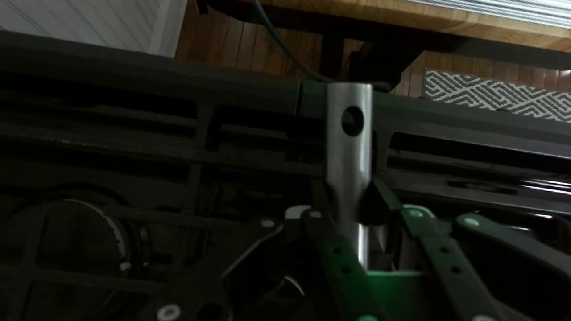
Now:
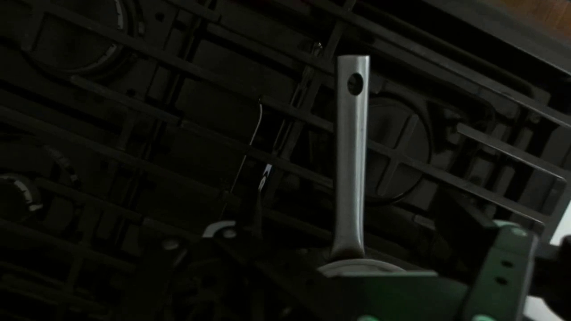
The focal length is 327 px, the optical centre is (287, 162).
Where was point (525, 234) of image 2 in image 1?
on the gripper
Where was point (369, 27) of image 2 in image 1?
[414, 188]
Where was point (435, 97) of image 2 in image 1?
hidden
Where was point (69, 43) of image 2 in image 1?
[63, 296]
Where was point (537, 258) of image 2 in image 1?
on the gripper
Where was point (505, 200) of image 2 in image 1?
out of view
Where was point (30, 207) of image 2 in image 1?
out of view
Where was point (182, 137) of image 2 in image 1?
out of view
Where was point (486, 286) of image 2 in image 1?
on the gripper
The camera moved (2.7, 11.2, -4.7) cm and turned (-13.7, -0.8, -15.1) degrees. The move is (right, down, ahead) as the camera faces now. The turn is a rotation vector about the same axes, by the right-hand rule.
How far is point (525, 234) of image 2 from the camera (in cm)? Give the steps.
Match in image 1: it moves with the camera, so can't triangulate
Depth by eye ≈ 11.4 cm
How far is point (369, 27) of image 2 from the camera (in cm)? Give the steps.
Match in image 1: (414, 188)
Lens distortion: small
Without the rotation = (414, 188) rotated by (13.7, 0.8, 15.1) degrees = (418, 143)
Disparity in y = 143 − 27 = 116 px
Pixels from centre = 143 − 162 = -19 px
Depth = (focal length × move down − pixels from centre × move ahead) ÷ disparity = (327 × 11.2 − (-19) × (-4.7)) ÷ 116 = (3662.4 − 89.3) ÷ 116 = 3573.1 ÷ 116 = 30.8 cm
